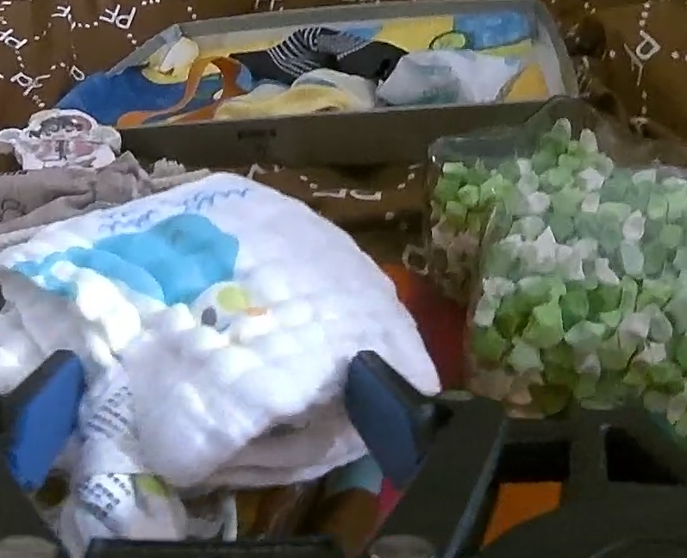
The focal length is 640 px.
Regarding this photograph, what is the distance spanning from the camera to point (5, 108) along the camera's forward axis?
408 mm

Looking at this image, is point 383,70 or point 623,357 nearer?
point 623,357

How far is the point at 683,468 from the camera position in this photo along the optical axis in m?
0.075

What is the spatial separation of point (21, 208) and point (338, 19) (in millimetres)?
392

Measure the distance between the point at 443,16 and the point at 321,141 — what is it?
26.3 cm

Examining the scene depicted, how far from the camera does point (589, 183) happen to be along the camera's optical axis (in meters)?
0.216

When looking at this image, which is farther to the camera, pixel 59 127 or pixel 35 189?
pixel 59 127

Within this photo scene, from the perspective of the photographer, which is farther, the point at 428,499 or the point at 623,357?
the point at 623,357

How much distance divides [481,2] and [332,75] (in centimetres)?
23.0

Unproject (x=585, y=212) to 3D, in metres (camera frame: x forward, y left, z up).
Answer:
(0.207, -0.083, 0.021)

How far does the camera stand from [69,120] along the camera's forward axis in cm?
34.5

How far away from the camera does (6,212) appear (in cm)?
24.7

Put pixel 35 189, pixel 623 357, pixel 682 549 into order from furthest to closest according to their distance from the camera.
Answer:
1. pixel 35 189
2. pixel 623 357
3. pixel 682 549

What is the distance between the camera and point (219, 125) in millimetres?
346

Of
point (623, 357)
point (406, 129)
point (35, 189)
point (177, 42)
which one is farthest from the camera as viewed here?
point (177, 42)

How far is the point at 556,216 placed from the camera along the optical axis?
209mm

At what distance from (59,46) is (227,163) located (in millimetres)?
254

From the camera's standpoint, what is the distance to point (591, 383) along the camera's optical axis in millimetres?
186

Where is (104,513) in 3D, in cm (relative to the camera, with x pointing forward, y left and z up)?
(11.5, 4.5, -4.8)

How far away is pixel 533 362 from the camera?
0.626 ft

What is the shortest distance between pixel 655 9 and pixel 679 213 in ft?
0.830

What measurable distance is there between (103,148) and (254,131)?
8.4 centimetres

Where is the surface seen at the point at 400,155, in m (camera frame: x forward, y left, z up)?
(0.339, -0.031, 0.065)
